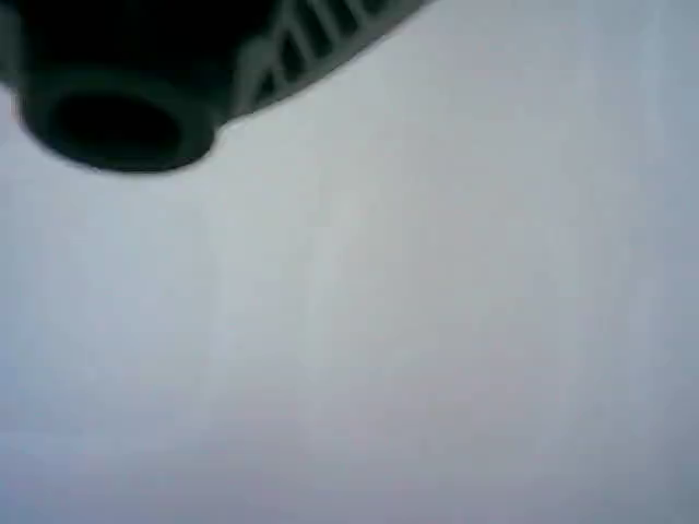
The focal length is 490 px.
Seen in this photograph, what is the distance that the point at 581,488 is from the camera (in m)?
0.241

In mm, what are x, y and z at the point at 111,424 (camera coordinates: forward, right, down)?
(249, -116, 85)

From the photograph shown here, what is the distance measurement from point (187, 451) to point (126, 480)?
3.8 centimetres

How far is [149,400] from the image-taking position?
24.5cm

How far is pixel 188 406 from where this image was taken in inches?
9.63

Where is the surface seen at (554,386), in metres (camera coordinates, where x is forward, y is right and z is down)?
(0.231, 0.098, 0.062)

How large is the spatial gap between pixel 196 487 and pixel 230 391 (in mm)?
57

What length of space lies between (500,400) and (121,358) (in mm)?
183

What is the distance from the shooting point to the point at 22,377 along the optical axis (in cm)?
24.7

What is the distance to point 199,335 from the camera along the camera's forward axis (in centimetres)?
23.7

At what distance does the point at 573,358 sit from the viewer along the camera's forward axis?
0.747ft

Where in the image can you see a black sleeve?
(115,120)

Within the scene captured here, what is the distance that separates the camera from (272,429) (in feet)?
0.802

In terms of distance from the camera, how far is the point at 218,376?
24.1 cm

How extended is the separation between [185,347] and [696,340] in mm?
235
